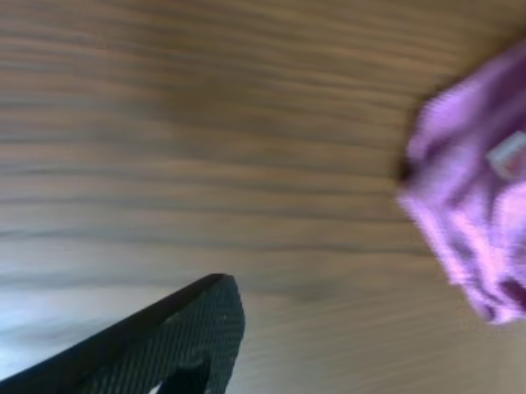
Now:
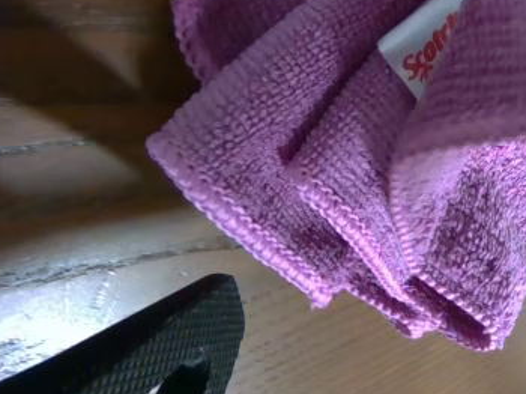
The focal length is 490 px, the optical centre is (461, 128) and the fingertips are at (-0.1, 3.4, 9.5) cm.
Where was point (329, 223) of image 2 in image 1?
[466, 235]
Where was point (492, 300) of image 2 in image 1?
out of view
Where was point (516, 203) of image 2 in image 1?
out of view
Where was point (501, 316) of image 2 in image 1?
out of view
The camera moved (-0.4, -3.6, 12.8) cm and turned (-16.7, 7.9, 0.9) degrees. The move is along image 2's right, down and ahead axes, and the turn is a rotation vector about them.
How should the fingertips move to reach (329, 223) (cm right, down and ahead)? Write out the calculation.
In image 1: (466, 235)
Lens distortion: small
Without the rotation = (466, 235) rotated by (16.7, -7.9, -0.9) degrees = (399, 91)
Shift in y = 91 − 223 = -132 px
Pixels from centre = 91 − 128 = -37 px
Depth = (focal length × move down − pixels from centre × move ahead) / shift = (490 × (-3.6) − (-37) × 12.8) / (-132) = (-1764 − (-473.6)) / (-132) = -1290.4 / (-132) = 9.8 cm
Right of the camera = (x − centre x) × depth / focal length = (329 − 461) × 9.8 / 490 = -2.6 cm
Down from the camera = (y − centre y) × depth / focal length = (223 − 128) × 9.8 / 490 = 1.9 cm
Offset = (right, down, depth) − fingertips = (-2.6, 1.9, 9.8) − (-0.1, 3.4, 9.5) = (-2.5, -1.5, 0.3) cm
Between the fingers? maybe
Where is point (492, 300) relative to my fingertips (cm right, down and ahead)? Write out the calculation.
In image 1: out of view, so can't triangulate
Depth by eye ≈ 12.0 cm
Right of the camera = (x − centre x) × depth / focal length = (492 − 461) × 12.0 / 490 = 0.8 cm
Down from the camera = (y − centre y) × depth / focal length = (300 − 128) × 12.0 / 490 = 4.2 cm
Offset = (right, down, depth) − fingertips = (0.8, 4.2, 12.0) − (-0.1, 3.4, 9.5) = (0.9, 0.8, 2.5) cm
Between the fingers? no
